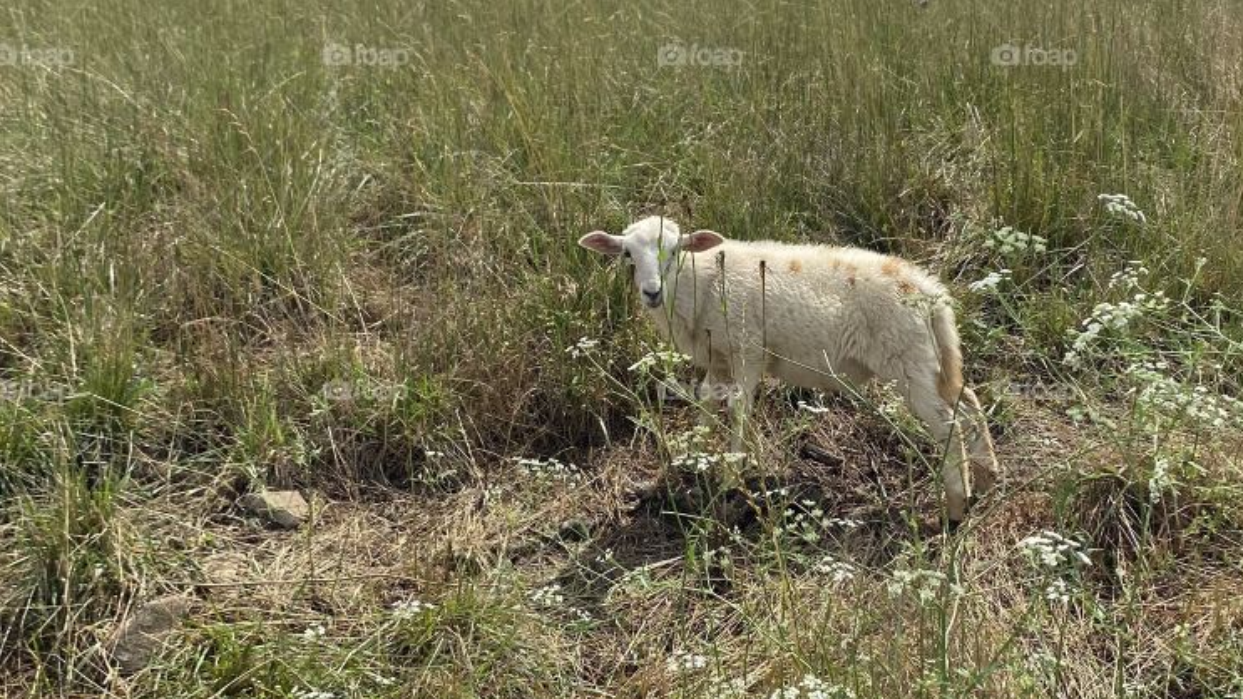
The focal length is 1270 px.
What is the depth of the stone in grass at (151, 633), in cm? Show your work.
Edge pixels: (182, 594), (121, 670)
Actual size ≈ 24.4 cm
Size in pixels = √((182 − 121)² + (670 − 594)²) = 97 px
Depth = focal length × actual size / size in pixels = 1270 × 24.4 / 97 = 319.5 cm
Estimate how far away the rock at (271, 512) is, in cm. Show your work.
Edge pixels: (241, 506), (311, 512)
Actual size ≈ 20.6 cm
Size in pixels = √((311 − 241)² + (512 − 506)²) = 70 px
Depth = focal length × actual size / size in pixels = 1270 × 20.6 / 70 = 373.7 cm
